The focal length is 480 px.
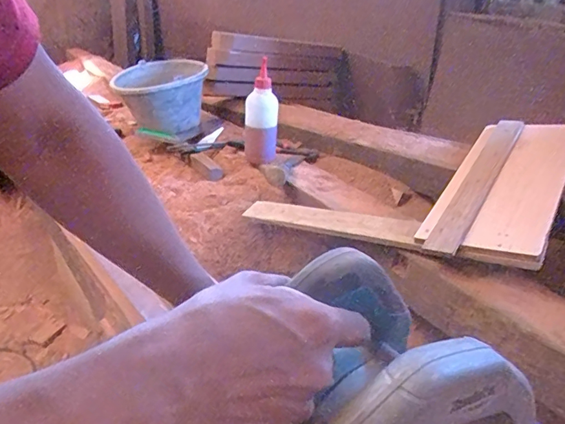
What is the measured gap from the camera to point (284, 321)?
247 mm

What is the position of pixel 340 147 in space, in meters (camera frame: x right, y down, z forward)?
(0.143, -0.159, 1.183)

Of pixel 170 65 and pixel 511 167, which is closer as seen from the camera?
pixel 511 167

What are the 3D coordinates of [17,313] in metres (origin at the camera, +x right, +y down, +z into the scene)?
(-1.108, 0.423, 2.000)

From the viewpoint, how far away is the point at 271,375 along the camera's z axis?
239mm

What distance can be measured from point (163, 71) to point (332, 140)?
2.244 ft

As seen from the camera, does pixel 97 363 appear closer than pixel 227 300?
Yes

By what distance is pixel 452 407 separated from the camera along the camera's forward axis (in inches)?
9.80

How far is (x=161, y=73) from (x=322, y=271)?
55.92 inches

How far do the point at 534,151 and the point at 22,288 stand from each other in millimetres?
2095

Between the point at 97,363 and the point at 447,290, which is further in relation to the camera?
the point at 447,290

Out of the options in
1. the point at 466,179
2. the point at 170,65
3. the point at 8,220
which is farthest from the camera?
the point at 8,220

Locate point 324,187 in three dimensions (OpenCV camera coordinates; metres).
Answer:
(0.085, -0.050, 0.980)

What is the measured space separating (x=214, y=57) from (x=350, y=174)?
0.771 m

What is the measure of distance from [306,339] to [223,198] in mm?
782

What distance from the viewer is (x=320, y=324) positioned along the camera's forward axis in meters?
0.252

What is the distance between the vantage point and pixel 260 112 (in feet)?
3.535

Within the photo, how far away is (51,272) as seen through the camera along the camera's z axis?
7.529ft

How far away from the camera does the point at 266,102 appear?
3.525 feet

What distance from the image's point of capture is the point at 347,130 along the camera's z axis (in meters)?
1.187

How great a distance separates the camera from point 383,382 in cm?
24.2

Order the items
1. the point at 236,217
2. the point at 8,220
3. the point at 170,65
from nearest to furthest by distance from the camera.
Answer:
the point at 236,217 → the point at 170,65 → the point at 8,220

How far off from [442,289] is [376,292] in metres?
0.413
